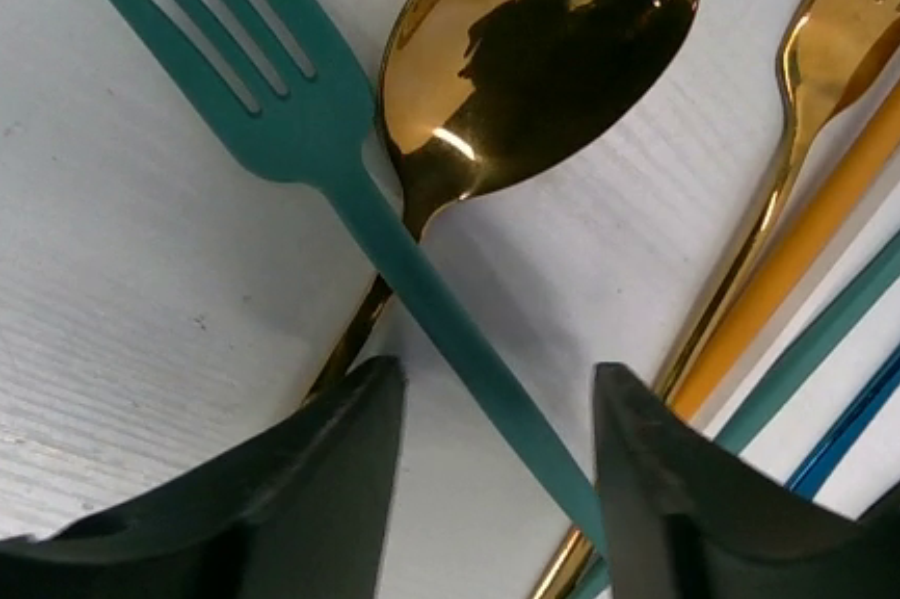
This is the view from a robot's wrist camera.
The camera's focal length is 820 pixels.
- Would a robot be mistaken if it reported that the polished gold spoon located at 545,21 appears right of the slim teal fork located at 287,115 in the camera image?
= no
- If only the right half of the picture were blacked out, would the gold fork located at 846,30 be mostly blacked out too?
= yes
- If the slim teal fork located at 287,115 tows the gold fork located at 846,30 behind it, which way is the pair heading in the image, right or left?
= left
